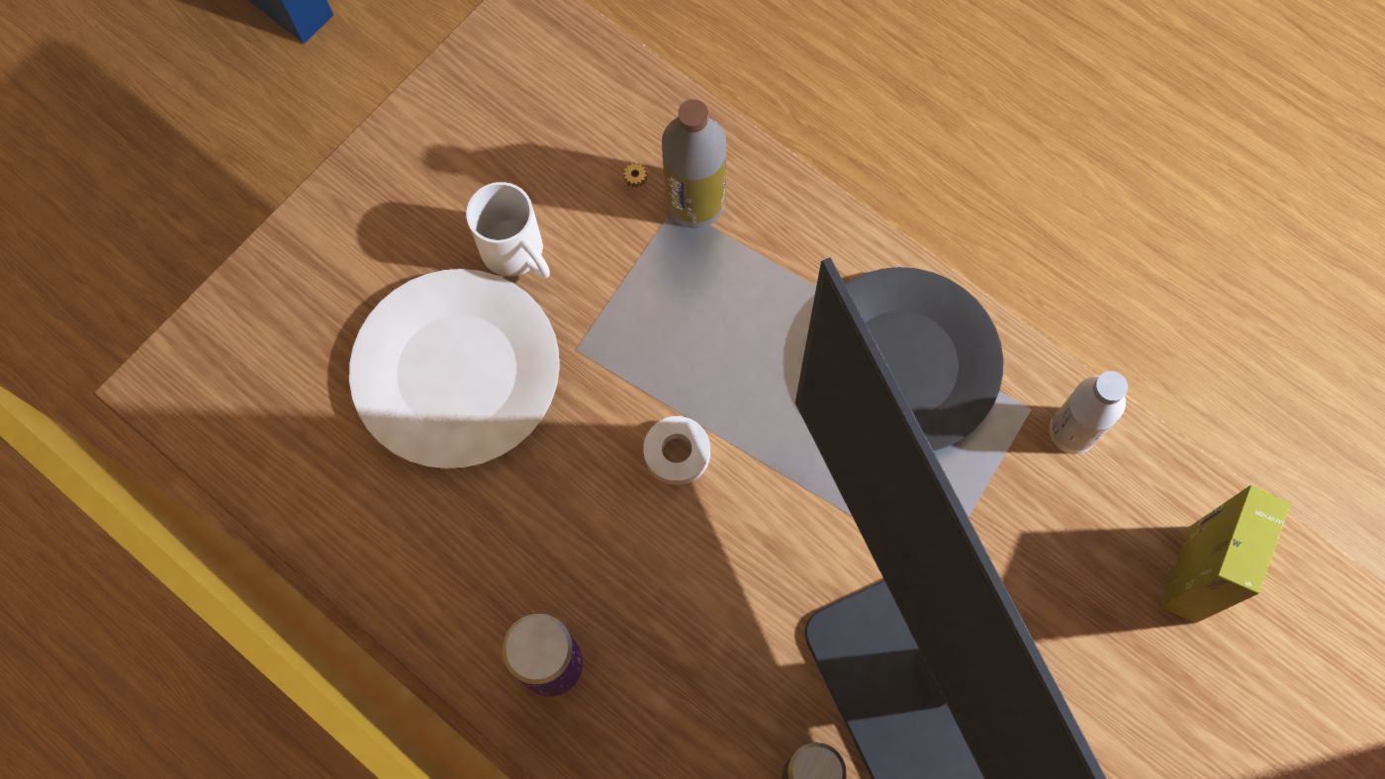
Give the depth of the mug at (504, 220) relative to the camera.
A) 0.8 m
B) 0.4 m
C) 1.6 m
C
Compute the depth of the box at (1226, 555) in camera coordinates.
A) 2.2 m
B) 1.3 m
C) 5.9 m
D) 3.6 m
B
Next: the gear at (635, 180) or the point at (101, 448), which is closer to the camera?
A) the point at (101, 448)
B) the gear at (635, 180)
B
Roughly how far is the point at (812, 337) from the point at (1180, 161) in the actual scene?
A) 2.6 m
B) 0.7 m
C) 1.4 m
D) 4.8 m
C
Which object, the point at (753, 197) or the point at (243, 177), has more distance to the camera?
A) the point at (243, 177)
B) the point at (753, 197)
A
